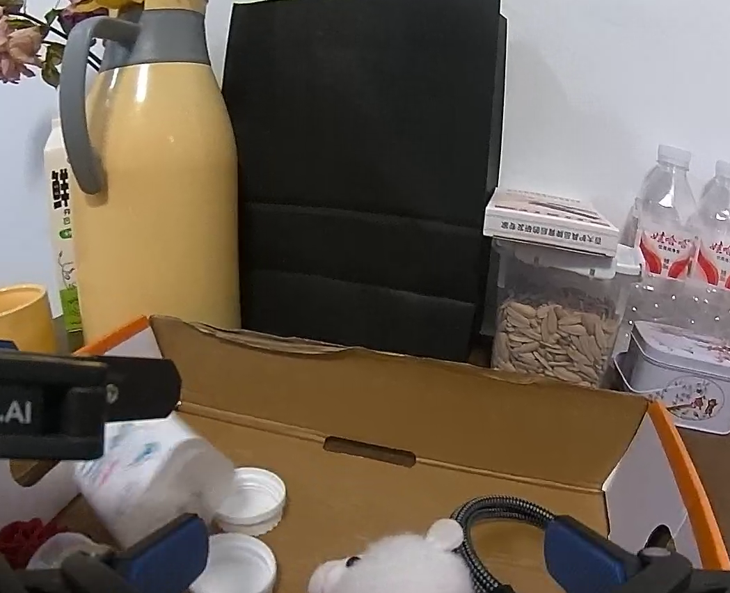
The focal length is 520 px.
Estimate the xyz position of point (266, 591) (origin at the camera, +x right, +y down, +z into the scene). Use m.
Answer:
(-0.042, 0.121, 0.188)

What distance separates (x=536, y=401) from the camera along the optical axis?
271mm

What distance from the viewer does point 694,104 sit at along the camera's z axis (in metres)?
0.41

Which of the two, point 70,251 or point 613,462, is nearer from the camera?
point 613,462

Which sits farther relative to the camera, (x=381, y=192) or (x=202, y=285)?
(x=381, y=192)

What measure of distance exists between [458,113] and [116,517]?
352mm

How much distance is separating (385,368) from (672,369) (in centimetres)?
23.9

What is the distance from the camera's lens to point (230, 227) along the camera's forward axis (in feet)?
1.31

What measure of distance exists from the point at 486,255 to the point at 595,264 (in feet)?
0.30

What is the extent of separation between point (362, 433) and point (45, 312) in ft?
0.91

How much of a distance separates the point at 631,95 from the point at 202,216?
40.3cm

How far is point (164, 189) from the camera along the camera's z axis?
338 millimetres

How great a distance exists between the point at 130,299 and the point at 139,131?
121mm

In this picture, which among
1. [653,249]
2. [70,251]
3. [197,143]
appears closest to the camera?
[197,143]

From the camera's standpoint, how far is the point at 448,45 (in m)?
0.37

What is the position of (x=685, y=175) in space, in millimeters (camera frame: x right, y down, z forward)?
(292, -127, 407)

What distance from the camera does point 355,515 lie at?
0.26m

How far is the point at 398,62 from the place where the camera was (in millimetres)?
392

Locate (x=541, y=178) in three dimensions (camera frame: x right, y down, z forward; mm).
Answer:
(171, -122, 484)

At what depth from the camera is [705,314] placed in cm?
41.0

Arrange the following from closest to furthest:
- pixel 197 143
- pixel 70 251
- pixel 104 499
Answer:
pixel 104 499, pixel 197 143, pixel 70 251

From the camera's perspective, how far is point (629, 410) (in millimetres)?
256
